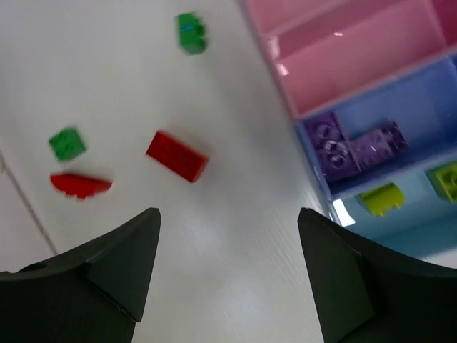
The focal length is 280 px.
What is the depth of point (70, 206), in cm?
36.6
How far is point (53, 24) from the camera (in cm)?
34.7
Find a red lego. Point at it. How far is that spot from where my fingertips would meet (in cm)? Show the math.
Where the fingertips would meet: pixel (228, 215), depth: about 14.9 cm
Red lego: pixel (166, 149), depth: about 31.5 cm
Forward = object depth - fingertip depth = 31.5 - 14.9 = 16.6 cm
Right of the fingertips: about -7.3 cm
Down from the fingertips: about -5.0 cm
Straight-line distance = sqrt(forward^2 + right^2 + down^2) = sqrt(16.6^2 + (-7.3)^2 + (-5.0)^2) = 18.8 cm
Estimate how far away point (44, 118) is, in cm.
36.1
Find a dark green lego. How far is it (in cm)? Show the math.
Pixel: (67, 144)
Opposite edges: (54, 151), (80, 137)
Apparent size = sqrt((80 - 54)^2 + (151 - 137)^2) = 30 px
Real size: about 3.4 cm
Distance from the camera = focal length * real size / apparent size = 280 * 3.4 / 30 = 31.7 cm
